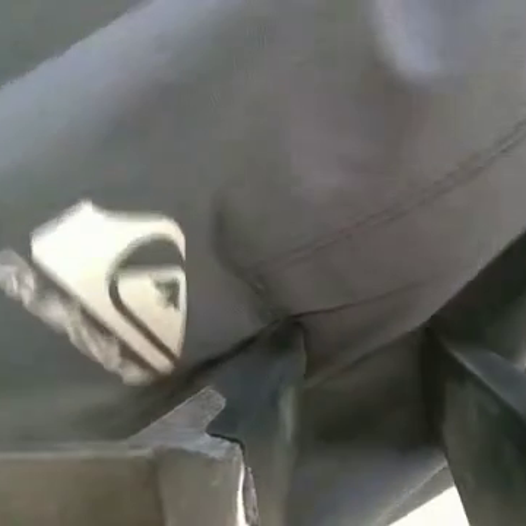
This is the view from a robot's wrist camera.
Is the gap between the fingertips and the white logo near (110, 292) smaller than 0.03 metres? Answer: nope
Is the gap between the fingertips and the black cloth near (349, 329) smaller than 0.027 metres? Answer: yep
